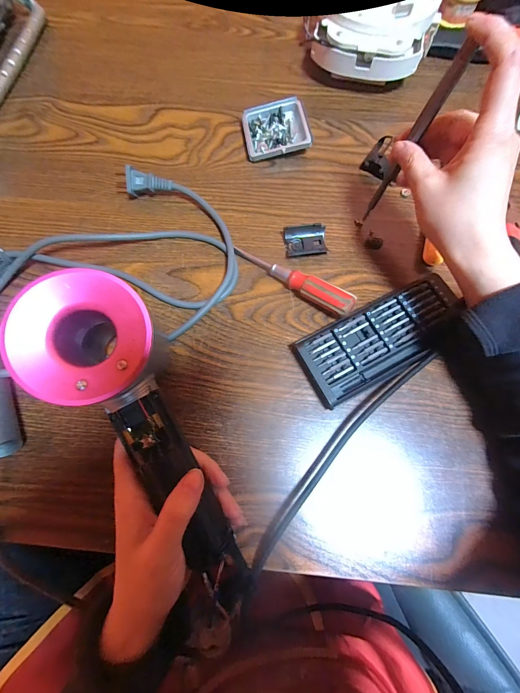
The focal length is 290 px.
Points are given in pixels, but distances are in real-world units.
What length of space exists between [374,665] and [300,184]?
0.553m

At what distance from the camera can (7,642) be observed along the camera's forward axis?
0.287m

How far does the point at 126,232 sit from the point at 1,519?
27.7cm

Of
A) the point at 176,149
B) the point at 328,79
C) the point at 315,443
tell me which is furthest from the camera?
the point at 328,79

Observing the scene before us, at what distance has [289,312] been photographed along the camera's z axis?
0.281 meters

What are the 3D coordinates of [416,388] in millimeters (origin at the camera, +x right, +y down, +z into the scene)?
(141, 37, 263)

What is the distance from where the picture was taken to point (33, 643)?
301 mm

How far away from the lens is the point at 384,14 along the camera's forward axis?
31.0 cm

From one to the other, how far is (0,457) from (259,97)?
0.464 m

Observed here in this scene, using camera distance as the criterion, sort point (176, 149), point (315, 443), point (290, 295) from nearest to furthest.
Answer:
point (315, 443), point (290, 295), point (176, 149)

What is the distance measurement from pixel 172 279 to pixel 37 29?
1.278 feet

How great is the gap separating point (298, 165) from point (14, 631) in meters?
0.564

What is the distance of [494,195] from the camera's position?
0.651ft

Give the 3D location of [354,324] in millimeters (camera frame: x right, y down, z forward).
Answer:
(85, -20, 266)

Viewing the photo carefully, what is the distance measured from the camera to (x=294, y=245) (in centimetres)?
30.0

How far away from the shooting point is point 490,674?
0.322 metres

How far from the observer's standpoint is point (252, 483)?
0.785ft

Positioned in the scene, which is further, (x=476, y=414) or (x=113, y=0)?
(x=113, y=0)

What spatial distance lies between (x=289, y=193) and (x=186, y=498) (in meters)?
0.304

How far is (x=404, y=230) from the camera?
0.312 meters

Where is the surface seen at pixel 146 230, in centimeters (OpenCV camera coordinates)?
(-11.9, -12.1, 30.6)

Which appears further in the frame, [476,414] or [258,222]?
[258,222]

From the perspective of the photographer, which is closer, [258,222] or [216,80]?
[258,222]
